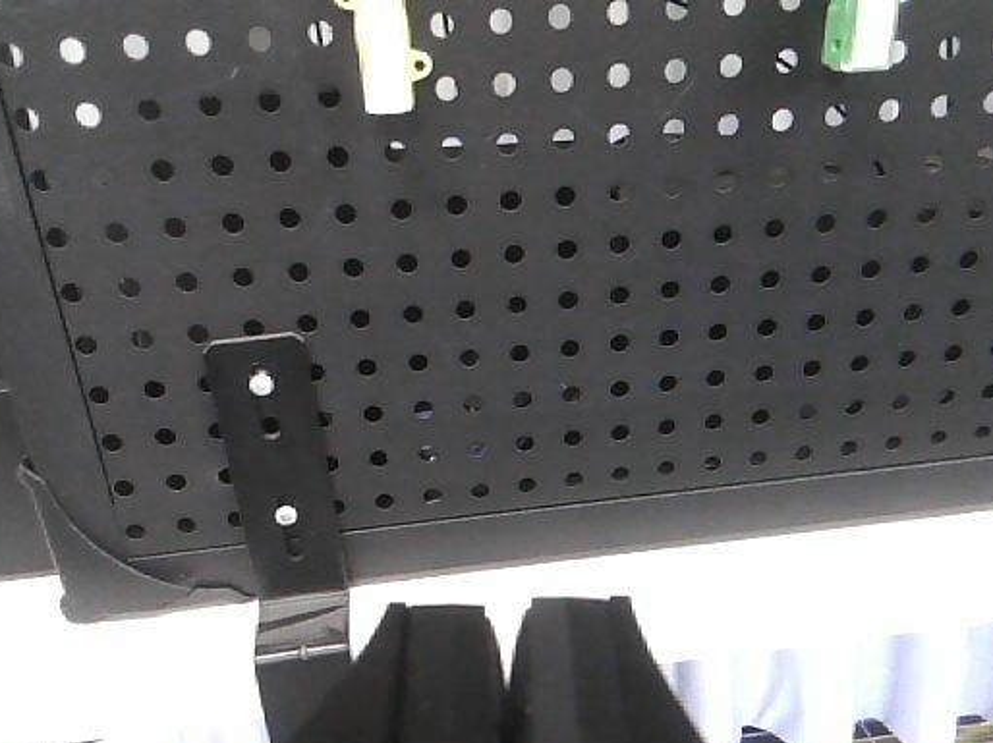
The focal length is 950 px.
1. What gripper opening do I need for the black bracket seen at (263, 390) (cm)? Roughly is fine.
3 centimetres.
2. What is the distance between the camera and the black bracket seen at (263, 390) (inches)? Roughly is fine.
12 inches.
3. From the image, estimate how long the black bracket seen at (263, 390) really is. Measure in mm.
100 millimetres.
